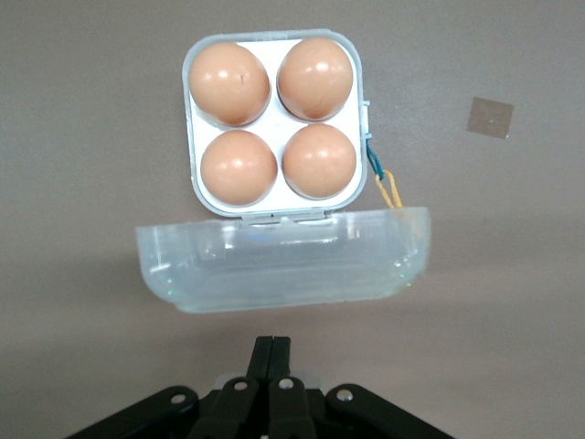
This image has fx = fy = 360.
### Point to the lid.
<283, 265>

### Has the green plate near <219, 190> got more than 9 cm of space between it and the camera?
Not found

